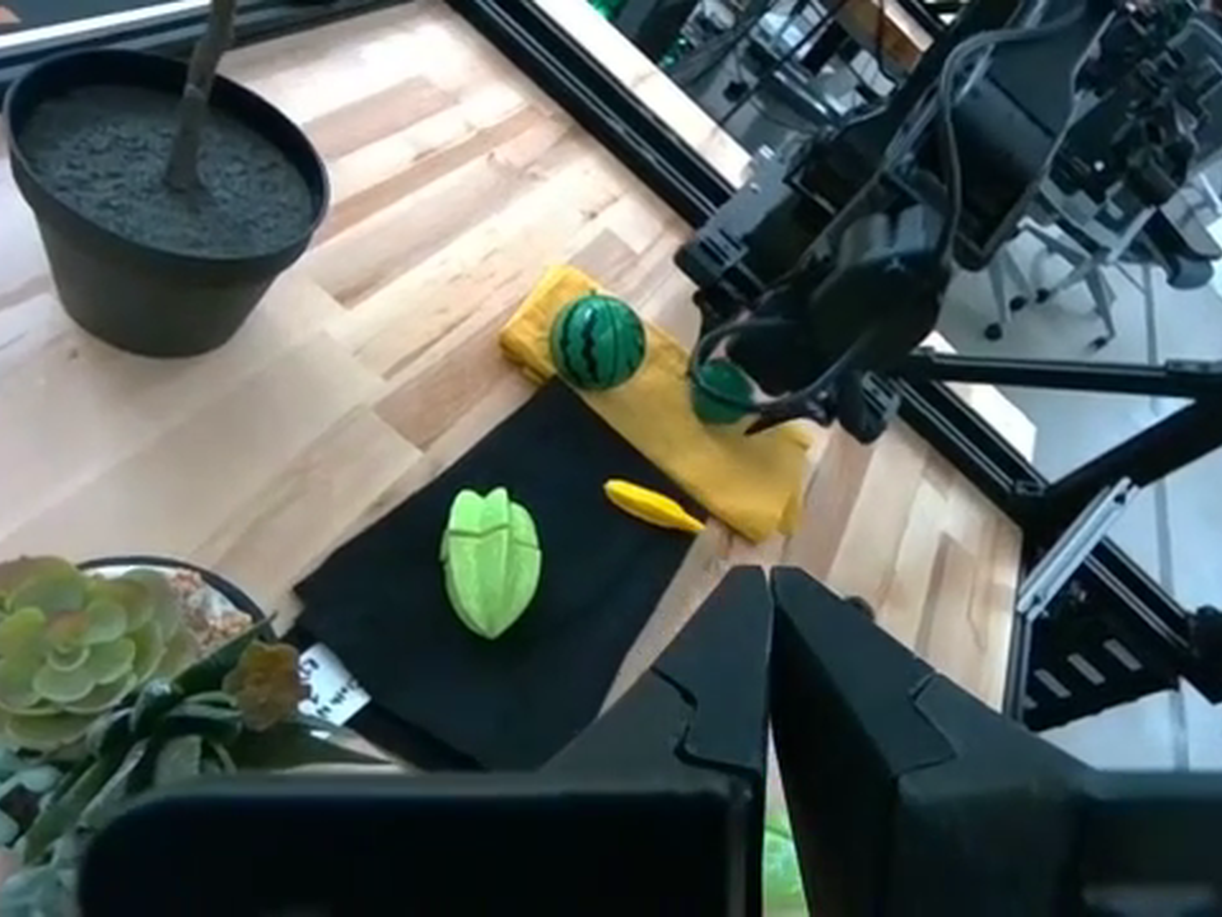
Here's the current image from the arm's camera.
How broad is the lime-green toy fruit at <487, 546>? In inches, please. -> 1.9
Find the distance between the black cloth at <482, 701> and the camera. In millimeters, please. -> 398
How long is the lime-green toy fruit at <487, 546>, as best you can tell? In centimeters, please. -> 7.5
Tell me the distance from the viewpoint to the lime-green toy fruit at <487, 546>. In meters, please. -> 0.415
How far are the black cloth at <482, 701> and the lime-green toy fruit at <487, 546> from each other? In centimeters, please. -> 7.6
